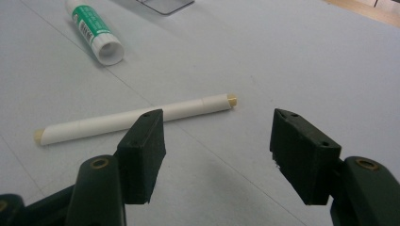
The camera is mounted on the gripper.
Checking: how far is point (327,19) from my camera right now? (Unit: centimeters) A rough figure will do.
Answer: The depth is 27 cm.
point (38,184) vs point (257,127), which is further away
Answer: Point (257,127), it's more distant.
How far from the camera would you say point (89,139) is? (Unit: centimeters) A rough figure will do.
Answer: The camera is 15 cm from point (89,139).
